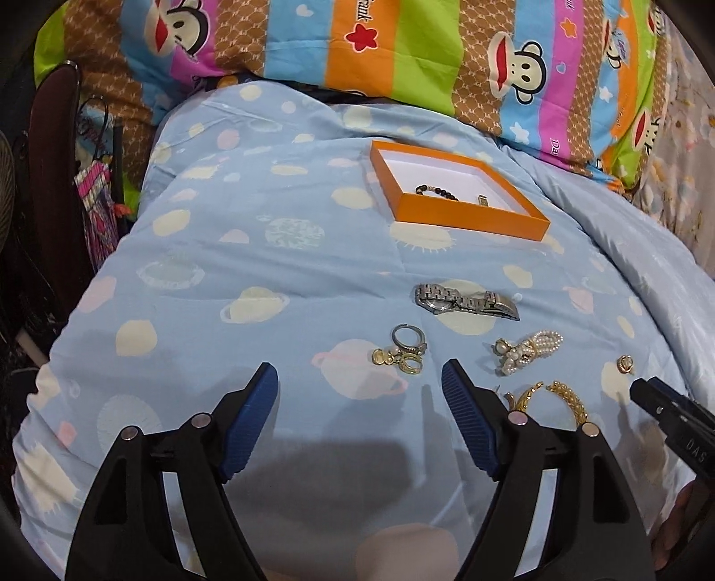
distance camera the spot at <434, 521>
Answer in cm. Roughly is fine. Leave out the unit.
9
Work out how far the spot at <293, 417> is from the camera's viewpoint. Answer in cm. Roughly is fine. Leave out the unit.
12
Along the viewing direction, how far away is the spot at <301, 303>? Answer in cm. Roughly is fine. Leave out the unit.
18
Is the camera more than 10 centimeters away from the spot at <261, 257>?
yes
